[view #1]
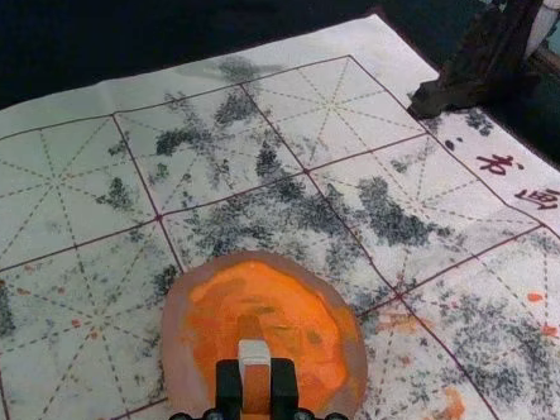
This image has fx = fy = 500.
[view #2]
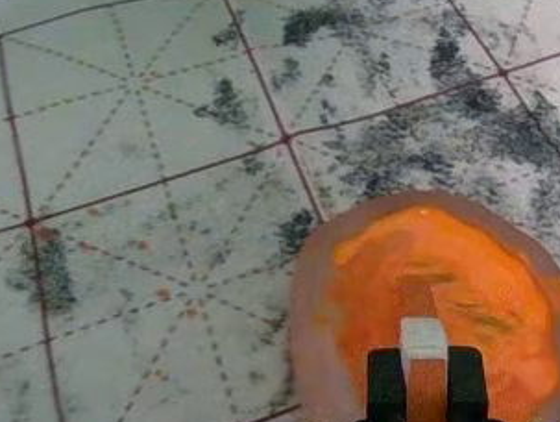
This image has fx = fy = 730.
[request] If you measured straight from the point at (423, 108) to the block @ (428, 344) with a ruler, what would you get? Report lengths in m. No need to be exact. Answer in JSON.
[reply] {"result_m": 0.16}
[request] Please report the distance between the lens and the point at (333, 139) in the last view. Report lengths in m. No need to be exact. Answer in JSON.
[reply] {"result_m": 0.29}
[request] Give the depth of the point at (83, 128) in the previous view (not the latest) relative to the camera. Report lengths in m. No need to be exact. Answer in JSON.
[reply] {"result_m": 0.32}
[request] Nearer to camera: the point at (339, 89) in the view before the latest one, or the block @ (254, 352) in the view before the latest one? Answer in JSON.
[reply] {"result": "block @ (254, 352) in the view before the latest one"}
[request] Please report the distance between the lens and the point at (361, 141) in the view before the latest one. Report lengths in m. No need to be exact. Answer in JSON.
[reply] {"result_m": 0.34}
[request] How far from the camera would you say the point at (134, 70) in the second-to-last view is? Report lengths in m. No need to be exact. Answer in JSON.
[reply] {"result_m": 0.37}
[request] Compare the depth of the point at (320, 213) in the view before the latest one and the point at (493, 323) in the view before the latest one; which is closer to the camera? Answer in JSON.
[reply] {"result": "point at (493, 323) in the view before the latest one"}
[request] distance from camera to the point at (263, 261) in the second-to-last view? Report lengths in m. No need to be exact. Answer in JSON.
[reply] {"result_m": 0.26}
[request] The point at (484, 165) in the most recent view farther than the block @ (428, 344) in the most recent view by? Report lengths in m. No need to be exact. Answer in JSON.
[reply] {"result_m": 0.13}
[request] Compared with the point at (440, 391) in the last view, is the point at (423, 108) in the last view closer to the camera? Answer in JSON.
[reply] {"result": false}
